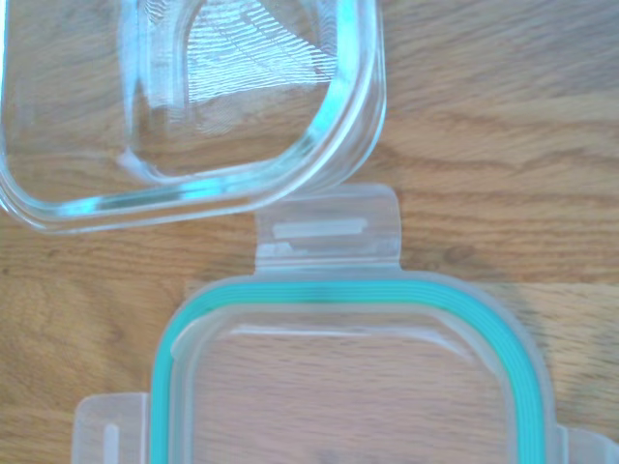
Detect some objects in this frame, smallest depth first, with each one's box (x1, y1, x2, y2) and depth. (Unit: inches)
1. clear glass food container: [73, 185, 619, 464]; 7.0 in
2. clear plastic container lid: [168, 304, 514, 464]; 7.2 in
3. clear plastic container lid: [0, 0, 385, 231]; 9.0 in

